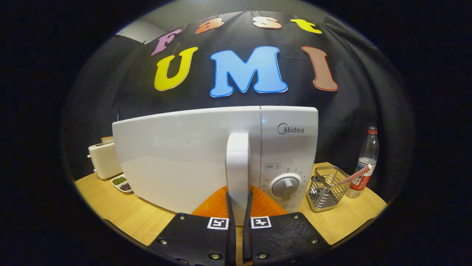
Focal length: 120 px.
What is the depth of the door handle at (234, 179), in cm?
10.9
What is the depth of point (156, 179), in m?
0.149
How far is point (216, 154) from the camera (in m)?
0.130
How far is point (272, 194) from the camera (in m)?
0.133
